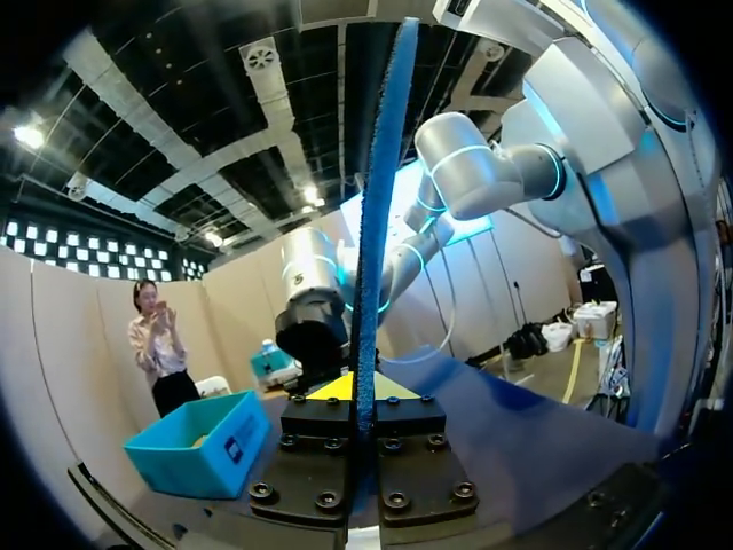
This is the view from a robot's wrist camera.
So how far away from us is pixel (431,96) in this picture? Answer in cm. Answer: 420.2 cm
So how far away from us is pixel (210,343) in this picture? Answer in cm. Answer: 226.5 cm
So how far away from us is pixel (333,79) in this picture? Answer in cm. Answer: 321.5 cm
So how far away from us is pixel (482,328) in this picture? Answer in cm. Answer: 216.3 cm
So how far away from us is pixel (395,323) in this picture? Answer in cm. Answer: 215.5 cm
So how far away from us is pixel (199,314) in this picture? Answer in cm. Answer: 228.7 cm
